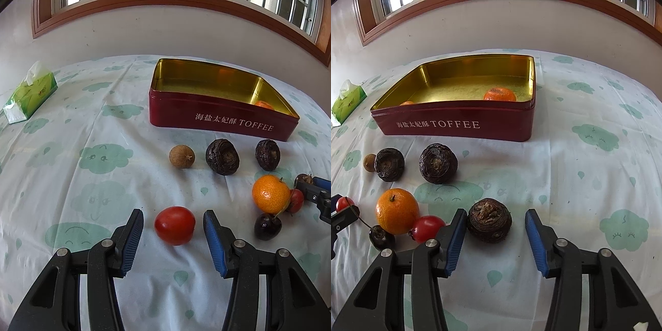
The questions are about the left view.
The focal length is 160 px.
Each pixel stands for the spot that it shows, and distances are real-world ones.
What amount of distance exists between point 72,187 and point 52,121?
15.8 cm

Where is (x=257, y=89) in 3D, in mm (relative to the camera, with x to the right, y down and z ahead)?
(213, -185, 293)

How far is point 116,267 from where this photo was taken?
60 millimetres

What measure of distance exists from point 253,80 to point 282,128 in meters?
0.175

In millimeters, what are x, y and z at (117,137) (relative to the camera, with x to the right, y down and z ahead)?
(-60, -36, 188)

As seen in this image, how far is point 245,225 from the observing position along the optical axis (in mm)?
126

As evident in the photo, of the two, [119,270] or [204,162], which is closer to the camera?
[119,270]

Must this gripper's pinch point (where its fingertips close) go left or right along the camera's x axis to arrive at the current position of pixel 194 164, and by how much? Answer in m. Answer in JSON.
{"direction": "right", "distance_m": 0.025}

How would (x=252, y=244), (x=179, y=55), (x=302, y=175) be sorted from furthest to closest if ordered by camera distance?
1. (x=179, y=55)
2. (x=302, y=175)
3. (x=252, y=244)

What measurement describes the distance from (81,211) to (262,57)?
816mm

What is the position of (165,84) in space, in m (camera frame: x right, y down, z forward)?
(-0.002, -0.167, 0.291)

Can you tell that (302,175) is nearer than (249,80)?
Yes

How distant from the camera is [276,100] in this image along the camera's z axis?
0.232 m

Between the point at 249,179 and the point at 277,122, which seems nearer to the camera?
the point at 249,179

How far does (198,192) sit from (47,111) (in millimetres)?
319

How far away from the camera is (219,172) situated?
151 millimetres

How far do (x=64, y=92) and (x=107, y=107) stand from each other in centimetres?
17.6

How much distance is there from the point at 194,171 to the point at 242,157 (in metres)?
0.068

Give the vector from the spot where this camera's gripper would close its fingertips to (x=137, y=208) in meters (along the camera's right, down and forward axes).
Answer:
(-0.031, -0.002, 0.007)

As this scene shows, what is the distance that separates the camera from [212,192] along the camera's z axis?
0.480ft

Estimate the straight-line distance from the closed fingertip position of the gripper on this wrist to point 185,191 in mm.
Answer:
27

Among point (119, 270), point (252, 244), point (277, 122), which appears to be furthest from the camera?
point (277, 122)

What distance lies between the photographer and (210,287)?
0.304 ft

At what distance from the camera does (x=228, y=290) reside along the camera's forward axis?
90mm

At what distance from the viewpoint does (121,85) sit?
284 mm

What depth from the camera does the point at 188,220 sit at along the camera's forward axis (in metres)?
0.106

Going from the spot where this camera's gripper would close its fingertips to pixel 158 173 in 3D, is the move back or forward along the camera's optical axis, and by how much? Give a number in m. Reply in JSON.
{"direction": "forward", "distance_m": 0.029}
